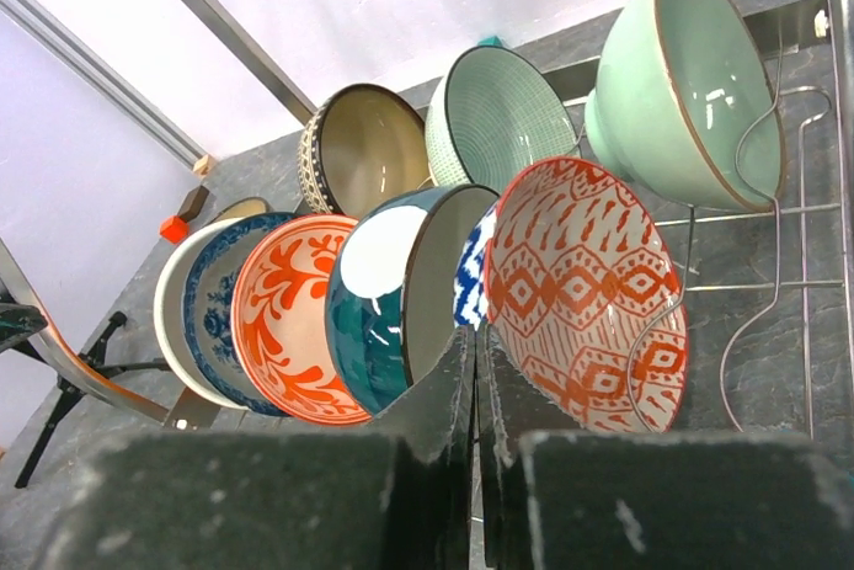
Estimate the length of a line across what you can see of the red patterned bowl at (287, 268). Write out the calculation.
Actual span ≈ 10.0 cm
Edges: (290, 222), (304, 418)
Span in the image = √((304 - 290)² + (418 - 222)²) = 196 px
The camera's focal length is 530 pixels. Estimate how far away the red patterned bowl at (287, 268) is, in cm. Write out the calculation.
Distance = focal length × actual span / span in the image = 530 × 10.0 / 196 = 27.0 cm
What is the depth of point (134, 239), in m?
0.818
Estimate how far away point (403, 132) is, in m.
0.389
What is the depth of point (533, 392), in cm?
9.5
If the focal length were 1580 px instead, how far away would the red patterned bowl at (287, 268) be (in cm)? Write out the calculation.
Distance = focal length × actual span / span in the image = 1580 × 10.0 / 196 = 80.6 cm
